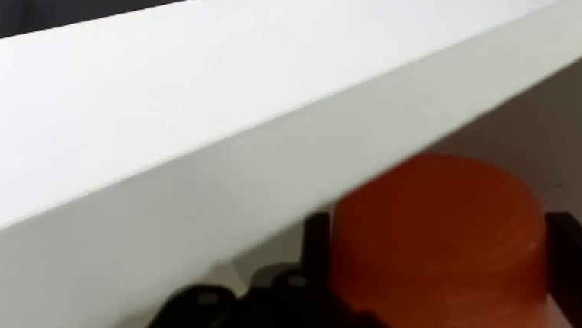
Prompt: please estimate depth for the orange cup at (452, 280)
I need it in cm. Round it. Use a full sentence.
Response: The estimated depth of the orange cup at (452, 280) from the camera is 14 cm.

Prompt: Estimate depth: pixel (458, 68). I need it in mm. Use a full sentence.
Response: From where the picture was taken, pixel (458, 68) is about 85 mm away.

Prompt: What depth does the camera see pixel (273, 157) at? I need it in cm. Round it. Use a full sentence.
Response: The estimated depth of pixel (273, 157) from the camera is 6 cm.

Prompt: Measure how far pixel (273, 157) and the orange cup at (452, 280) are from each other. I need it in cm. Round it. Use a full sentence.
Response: As the crow flies, pixel (273, 157) to the orange cup at (452, 280) is 9 cm.

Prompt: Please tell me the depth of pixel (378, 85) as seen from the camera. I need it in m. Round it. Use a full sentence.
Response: The estimated depth of pixel (378, 85) from the camera is 0.08 m.

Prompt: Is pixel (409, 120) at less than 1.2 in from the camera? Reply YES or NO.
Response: NO

